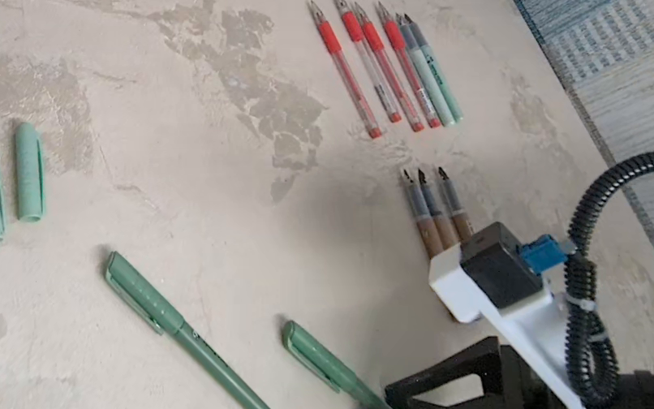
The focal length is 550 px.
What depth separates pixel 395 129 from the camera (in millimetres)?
574

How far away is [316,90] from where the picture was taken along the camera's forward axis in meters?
0.516

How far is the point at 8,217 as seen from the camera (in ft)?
0.930

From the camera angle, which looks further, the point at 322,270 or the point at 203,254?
the point at 322,270

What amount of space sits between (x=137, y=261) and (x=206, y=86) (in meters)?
0.153

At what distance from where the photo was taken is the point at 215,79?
1.427ft

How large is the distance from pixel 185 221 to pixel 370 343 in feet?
0.547

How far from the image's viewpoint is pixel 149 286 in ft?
1.064

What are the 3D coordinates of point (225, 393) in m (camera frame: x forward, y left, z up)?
(0.354, 0.064, -0.109)

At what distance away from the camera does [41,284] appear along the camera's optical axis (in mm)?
288

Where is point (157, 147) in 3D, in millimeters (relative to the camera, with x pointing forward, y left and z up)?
(374, 116, 36)

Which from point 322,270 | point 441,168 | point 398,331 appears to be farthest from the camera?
point 441,168

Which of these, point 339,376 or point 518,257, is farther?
point 339,376

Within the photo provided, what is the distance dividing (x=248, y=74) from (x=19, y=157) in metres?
0.223

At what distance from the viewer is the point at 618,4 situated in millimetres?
850

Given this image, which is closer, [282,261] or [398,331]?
[282,261]

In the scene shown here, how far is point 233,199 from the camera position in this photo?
0.407m

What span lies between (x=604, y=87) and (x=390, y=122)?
0.419 m

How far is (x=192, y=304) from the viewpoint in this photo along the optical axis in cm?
35.7

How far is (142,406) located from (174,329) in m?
0.045

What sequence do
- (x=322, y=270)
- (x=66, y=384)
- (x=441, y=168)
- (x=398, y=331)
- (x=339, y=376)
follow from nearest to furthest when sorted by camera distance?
(x=66, y=384) → (x=339, y=376) → (x=322, y=270) → (x=398, y=331) → (x=441, y=168)

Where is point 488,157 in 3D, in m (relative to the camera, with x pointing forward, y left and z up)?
(0.666, -0.153, 0.050)

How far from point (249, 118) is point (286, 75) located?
0.228 ft
